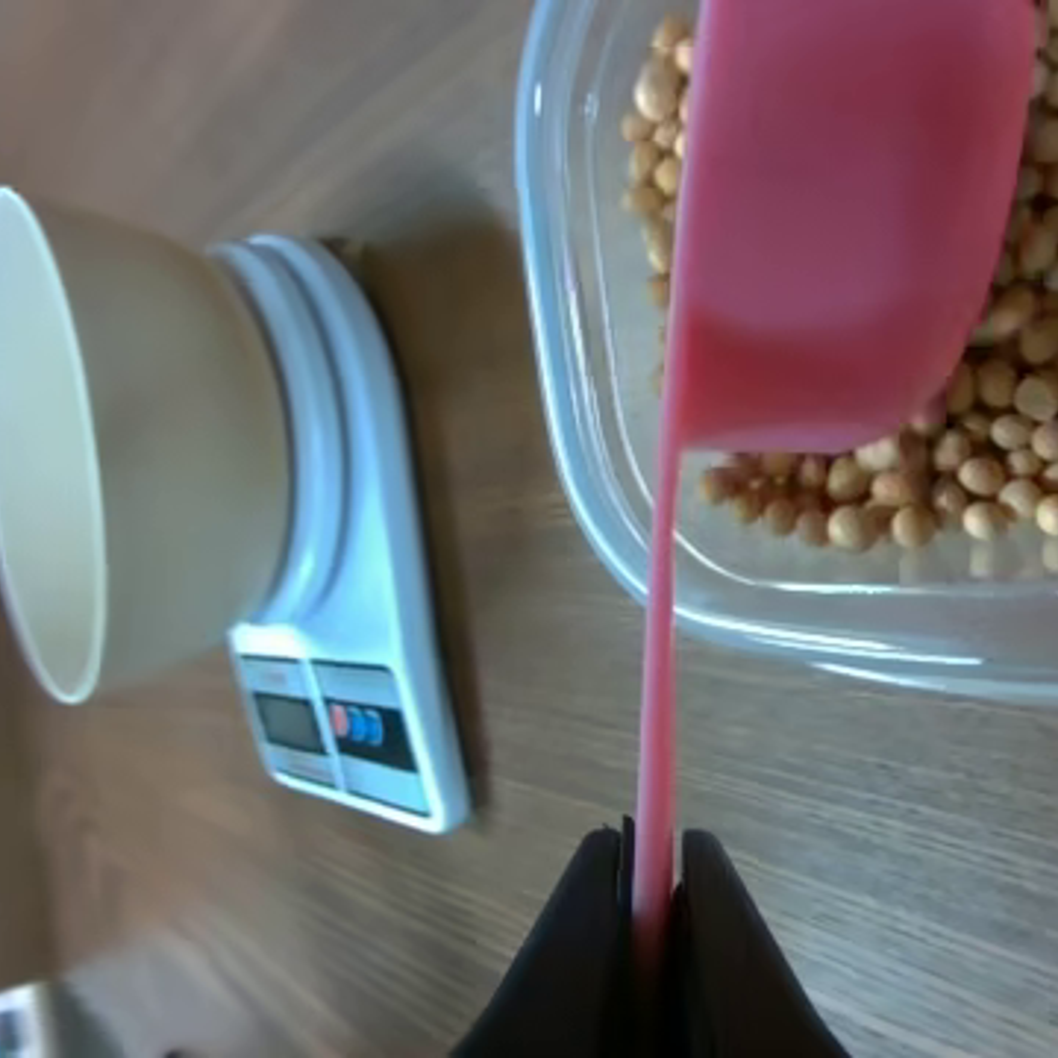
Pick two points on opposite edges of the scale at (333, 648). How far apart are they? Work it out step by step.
Physical size ≈ 21.3 cm
Edges: (269, 237), (363, 808)
Size in the image = sqrt((363 - 269)^2 + (808 - 237)^2) = 579 px
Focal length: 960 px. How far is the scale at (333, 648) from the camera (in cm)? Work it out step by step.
Depth = focal length * physical size / size in the image = 960 * 21.3 / 579 = 35.3 cm
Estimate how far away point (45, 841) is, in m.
0.956
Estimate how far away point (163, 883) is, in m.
0.645
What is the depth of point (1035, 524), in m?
0.134
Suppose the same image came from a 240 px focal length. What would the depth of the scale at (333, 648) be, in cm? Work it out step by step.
Depth = focal length * physical size / size in the image = 240 * 21.3 / 579 = 8.8 cm
